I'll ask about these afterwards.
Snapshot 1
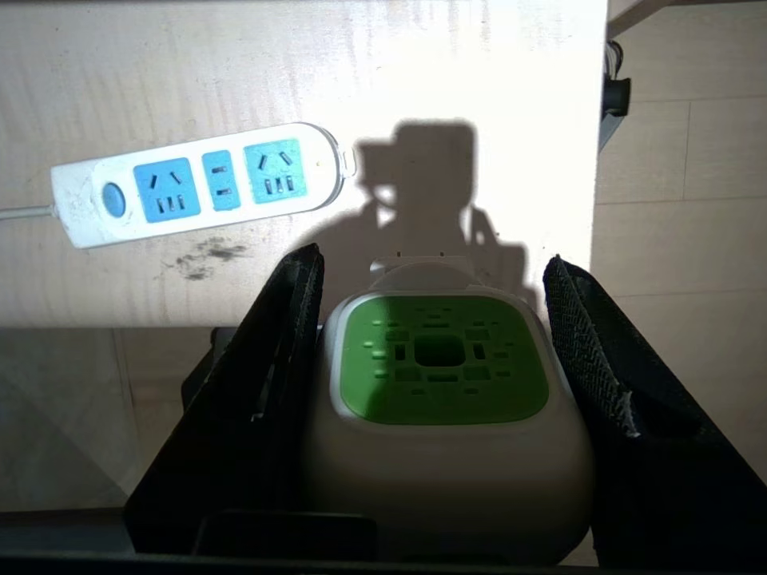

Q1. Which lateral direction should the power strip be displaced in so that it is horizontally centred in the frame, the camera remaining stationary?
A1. right

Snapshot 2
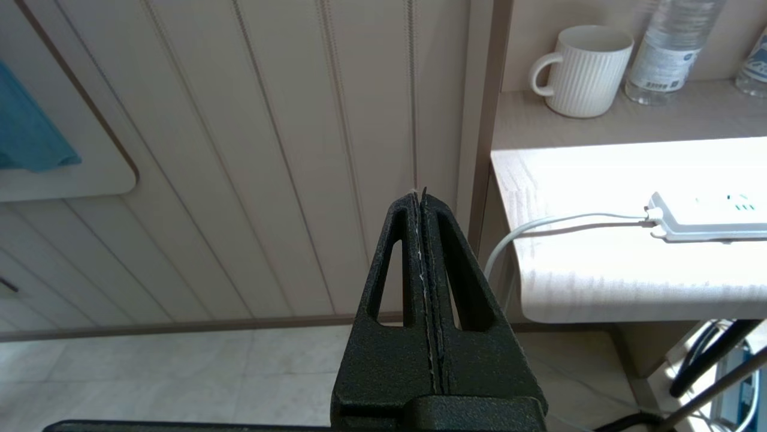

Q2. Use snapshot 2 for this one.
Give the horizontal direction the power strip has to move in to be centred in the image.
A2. left

